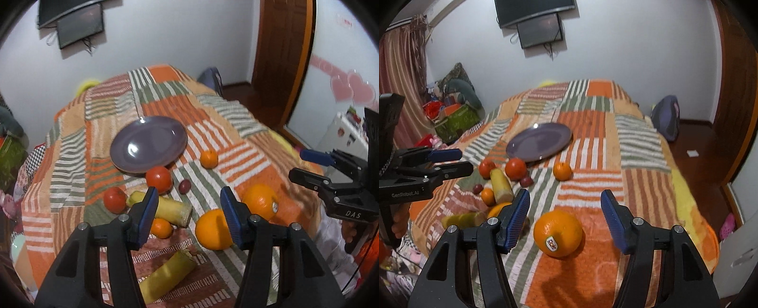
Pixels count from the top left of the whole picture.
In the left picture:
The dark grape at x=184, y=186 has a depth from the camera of 0.253 metres.
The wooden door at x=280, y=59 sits 1.305 metres from the camera.
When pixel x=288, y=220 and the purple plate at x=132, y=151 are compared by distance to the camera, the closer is pixel x=288, y=220.
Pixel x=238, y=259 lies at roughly 0.155 metres from the camera.
